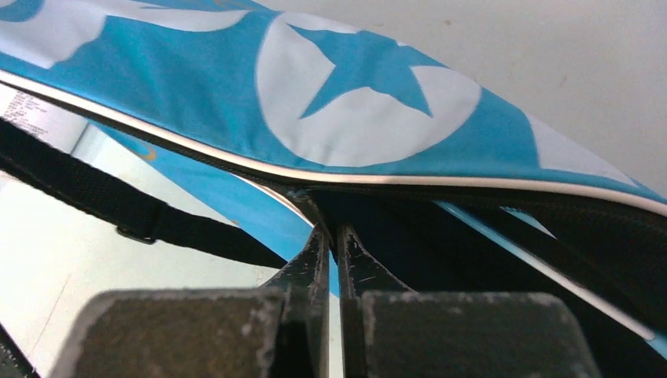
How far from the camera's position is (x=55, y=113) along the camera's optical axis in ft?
0.897

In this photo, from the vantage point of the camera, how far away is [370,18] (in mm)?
297

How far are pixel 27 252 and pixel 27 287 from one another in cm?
3.1

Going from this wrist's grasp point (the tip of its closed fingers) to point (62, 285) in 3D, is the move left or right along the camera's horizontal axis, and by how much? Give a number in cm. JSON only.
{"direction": "left", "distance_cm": 23.8}

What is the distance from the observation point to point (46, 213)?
306 millimetres

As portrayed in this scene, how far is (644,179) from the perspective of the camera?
247 mm

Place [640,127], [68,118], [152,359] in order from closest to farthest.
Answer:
[152,359] < [640,127] < [68,118]

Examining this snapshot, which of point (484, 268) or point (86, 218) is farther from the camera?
point (86, 218)

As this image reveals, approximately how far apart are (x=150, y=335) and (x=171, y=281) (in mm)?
281

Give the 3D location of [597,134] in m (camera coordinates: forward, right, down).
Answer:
(0.257, 0.200, -0.042)

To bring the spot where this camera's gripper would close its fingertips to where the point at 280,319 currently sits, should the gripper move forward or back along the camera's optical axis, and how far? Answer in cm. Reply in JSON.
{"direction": "back", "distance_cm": 11.3}

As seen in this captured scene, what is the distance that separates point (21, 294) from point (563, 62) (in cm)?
50.0

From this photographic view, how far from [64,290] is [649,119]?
495 millimetres

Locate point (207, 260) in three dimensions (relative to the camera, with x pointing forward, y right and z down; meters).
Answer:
(0.278, -0.106, 0.058)

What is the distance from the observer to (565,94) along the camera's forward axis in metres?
0.265

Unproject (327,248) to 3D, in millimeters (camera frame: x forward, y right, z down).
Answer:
(112, -3, 19)

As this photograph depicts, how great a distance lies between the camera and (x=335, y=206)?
13.9 cm

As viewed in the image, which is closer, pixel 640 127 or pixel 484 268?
pixel 484 268

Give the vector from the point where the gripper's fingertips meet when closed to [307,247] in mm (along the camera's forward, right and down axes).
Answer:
(-38, -9, 1)

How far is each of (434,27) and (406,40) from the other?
2.7 centimetres

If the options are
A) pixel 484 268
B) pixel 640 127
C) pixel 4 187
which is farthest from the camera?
pixel 4 187

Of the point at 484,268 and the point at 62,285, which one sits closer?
the point at 484,268

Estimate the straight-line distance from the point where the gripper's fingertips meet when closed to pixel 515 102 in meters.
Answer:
0.206

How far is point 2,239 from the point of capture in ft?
1.006

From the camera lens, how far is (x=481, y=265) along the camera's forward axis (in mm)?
140

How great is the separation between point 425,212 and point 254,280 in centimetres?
17.5

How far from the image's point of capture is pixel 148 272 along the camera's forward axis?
28.3cm
